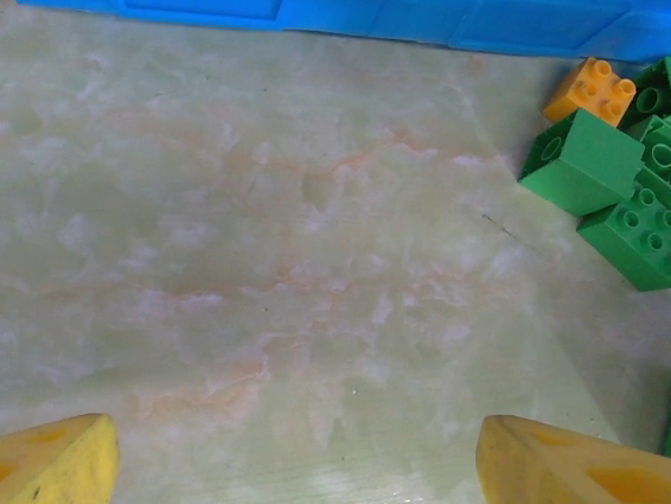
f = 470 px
Compared with the spot now at the image centre, does the small orange studded brick at (x=593, y=89) slip out of the picture earlier or later when the camera turns left?
[A] earlier
[B] later
Answer:
A
If you ran np.fliplr on the photo, which side would the green plastic block at (x=582, y=164) appear on, right or left?
[A] left
[B] right
Answer:
A
